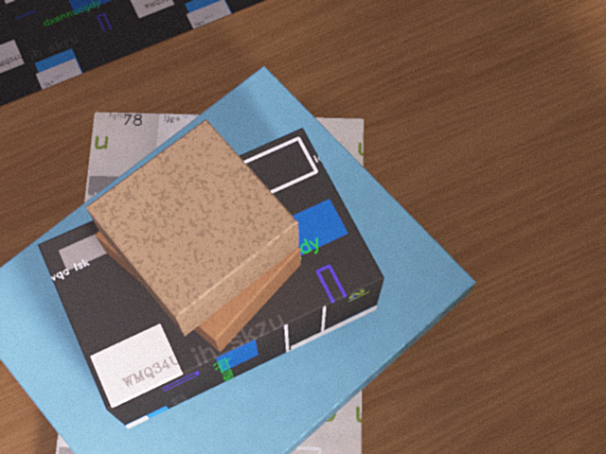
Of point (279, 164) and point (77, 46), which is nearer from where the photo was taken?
point (279, 164)

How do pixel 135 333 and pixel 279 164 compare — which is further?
pixel 279 164

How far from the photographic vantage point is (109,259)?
442 mm

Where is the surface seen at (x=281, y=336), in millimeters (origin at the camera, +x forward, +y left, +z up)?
(448, 10, -51)

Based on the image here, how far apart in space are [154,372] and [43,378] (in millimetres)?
87

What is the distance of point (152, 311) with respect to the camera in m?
0.433

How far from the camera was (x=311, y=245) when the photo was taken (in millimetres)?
444

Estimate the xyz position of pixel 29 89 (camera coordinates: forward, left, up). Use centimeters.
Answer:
(157.6, 45.1, 22.7)

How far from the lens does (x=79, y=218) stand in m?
0.510

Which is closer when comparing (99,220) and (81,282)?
(99,220)

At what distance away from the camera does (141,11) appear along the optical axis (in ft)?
5.338

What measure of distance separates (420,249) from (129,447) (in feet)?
0.591

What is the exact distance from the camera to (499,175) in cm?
56.4

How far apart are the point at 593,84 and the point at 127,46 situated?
114.4 centimetres

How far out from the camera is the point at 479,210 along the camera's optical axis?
1.826 ft

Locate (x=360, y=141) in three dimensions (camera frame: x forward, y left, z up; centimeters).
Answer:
(55.5, -3.3, 5.0)

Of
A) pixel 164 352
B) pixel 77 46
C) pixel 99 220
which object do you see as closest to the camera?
pixel 99 220

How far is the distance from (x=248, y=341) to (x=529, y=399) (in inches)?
7.01

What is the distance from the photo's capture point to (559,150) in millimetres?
570

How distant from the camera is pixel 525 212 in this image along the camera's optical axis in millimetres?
556

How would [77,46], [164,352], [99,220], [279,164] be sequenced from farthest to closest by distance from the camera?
[77,46] > [279,164] > [164,352] > [99,220]

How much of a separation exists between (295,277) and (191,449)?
0.105 m

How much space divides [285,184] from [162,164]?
3.01 inches
